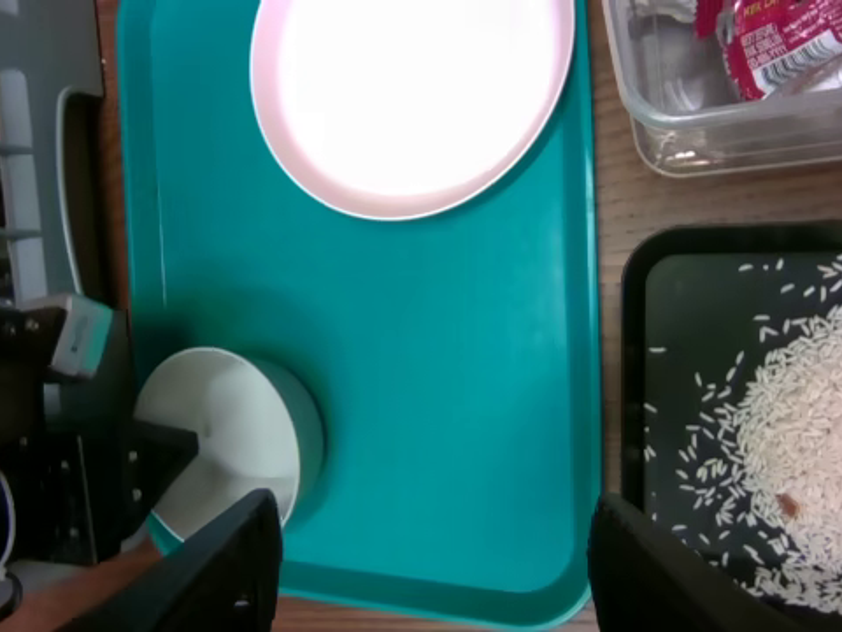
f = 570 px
> Up or down, in the image from the gripper's camera, to point the fingers at the crumpled red-and-white wrapper located at (788, 41)?
Up
> Compute the lateral displacement of the crumpled red-and-white wrapper located at (788, 41) from the center of the fingertips. I need it in mm.
Right by 135 millimetres
> Teleop check — nudging the hand 300 millimetres forward, would it still be short of the crumpled red-and-white wrapper located at (788, 41)?
Nope
